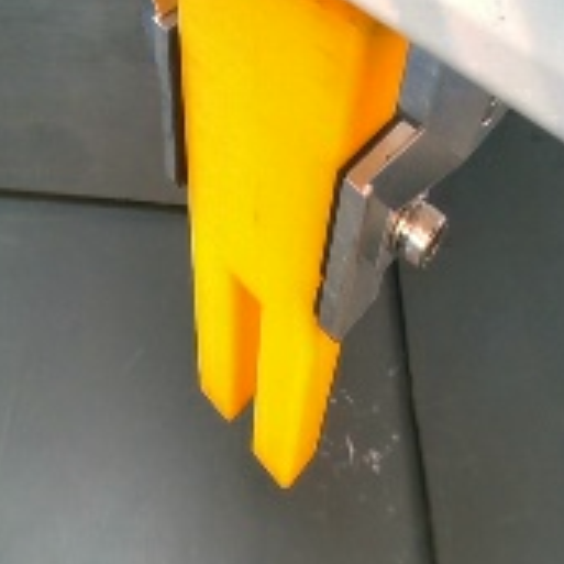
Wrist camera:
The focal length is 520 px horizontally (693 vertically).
Operator: What's the distance from my viewpoint to the surface at column 265, row 21?
(1) 6.1 in (2) 9.4 in (3) 14.4 in (4) 4.0 in
Robot: 4
Operator: Estimate the distance between the camera and the surface at column 41, row 133.
(1) 7.5 in (2) 13.7 in
Robot: 2
Operator: Distance of the surface at column 549, row 219 from camera < 20 in?
(1) No (2) Yes
Robot: 2
Operator: How far away does the surface at column 311, row 526 sit from the point where this was shot?
(1) 11.4 in (2) 22.5 in (3) 16.0 in (4) 8.1 in
Robot: 1
Operator: Tell me how far into the scene the surface at column 535, row 258 sits, measured from the camera.
(1) 12.1 in (2) 17.6 in (3) 8.2 in
Robot: 1
Operator: Depth estimate for the surface at column 235, row 532, please.
(1) 23.4 in (2) 16.1 in (3) 11.1 in
Robot: 3
Operator: What depth does the camera see the surface at column 14, row 314 at?
(1) 12.7 in (2) 1.5 in (3) 6.3 in (4) 3.1 in
Robot: 1
